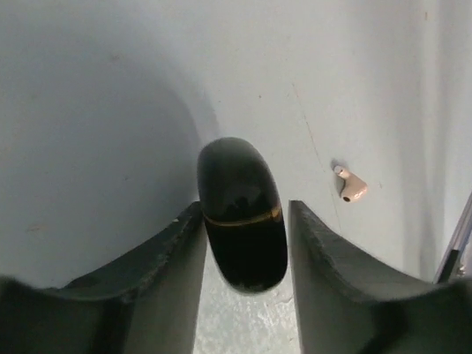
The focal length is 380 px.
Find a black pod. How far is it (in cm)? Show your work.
Position in the image: (242, 209)
Endpoints: (204, 222), (280, 206)
Size in pixels = sqrt((280 - 204)^2 + (222 - 206)^2) = 78 px
Physical size ≈ 2.4 cm
Depth = focal length * physical size / size in pixels = 380 * 2.4 / 78 = 11.7 cm
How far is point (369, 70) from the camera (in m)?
0.259
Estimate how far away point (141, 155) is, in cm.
12.9
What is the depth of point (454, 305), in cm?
3.2
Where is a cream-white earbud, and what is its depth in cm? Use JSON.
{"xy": [356, 187], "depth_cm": 24.6}
